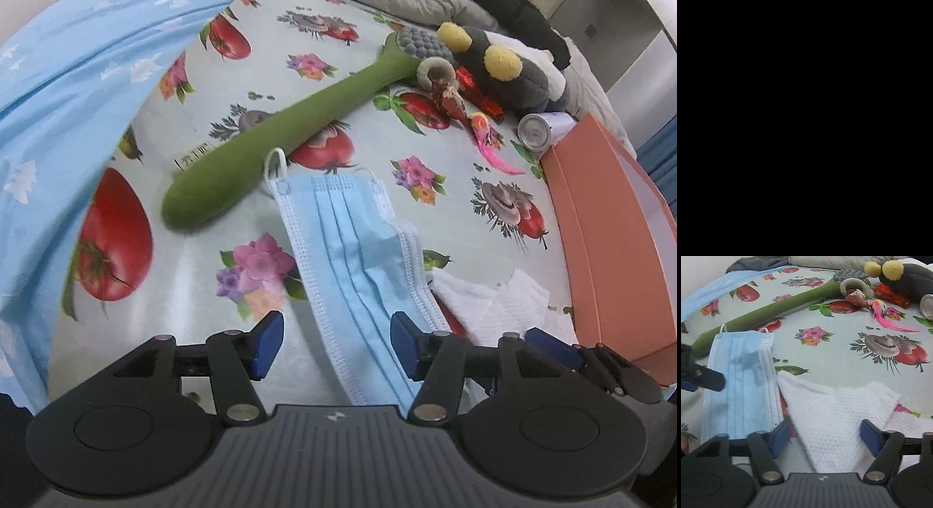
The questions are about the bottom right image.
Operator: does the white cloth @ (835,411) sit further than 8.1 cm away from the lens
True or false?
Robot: true
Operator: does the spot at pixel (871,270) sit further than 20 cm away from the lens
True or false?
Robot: true
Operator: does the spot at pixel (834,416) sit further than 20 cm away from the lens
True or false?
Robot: false
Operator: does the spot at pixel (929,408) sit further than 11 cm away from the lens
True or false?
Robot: true
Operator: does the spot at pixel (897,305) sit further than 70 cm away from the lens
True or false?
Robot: false
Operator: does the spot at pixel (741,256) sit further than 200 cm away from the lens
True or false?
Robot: false
